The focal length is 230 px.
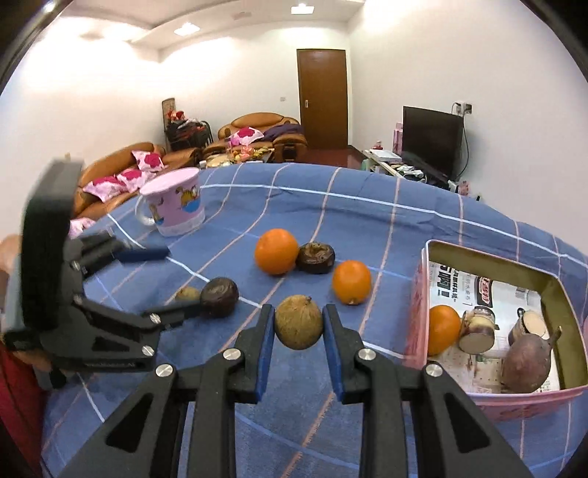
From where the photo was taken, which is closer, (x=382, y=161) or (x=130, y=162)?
(x=382, y=161)

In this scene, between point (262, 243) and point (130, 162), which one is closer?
point (262, 243)

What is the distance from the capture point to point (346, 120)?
3.738 metres

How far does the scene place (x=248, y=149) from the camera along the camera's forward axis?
77.37 inches

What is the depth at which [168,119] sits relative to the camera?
3113mm

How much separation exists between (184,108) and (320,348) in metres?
4.777

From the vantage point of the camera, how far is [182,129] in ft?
10.352

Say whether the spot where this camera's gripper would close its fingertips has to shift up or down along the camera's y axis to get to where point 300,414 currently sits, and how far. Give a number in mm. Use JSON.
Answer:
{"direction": "down", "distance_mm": 70}

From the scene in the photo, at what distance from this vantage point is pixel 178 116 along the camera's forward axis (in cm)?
316.4

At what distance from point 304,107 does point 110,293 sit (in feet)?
14.285

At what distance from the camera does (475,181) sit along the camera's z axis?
1.063m

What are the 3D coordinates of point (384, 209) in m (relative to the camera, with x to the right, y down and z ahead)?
(0.109, -0.054, 0.260)

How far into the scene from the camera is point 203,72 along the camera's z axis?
9.628ft

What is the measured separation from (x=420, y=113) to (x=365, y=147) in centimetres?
205.5

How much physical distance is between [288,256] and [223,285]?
6.8 centimetres

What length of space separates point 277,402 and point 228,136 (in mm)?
3949

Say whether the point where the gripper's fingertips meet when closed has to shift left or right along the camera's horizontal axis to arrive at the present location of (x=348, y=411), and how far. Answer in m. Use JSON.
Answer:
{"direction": "right", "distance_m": 0.034}

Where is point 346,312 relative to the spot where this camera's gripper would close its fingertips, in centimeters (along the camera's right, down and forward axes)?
(4.3, 1.6, 6.1)

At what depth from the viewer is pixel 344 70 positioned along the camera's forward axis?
310.3cm

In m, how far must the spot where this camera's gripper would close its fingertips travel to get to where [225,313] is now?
0.089

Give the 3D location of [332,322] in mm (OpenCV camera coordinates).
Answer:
(17, 31, 99)

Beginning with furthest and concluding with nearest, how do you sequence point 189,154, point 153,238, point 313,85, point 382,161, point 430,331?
point 313,85 > point 189,154 > point 382,161 > point 153,238 > point 430,331

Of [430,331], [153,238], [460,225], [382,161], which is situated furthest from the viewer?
[382,161]

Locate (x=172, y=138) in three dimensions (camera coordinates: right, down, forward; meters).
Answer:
(-2.225, -2.067, 3.234)

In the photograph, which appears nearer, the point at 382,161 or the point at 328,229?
the point at 328,229

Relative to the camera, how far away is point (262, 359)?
77mm
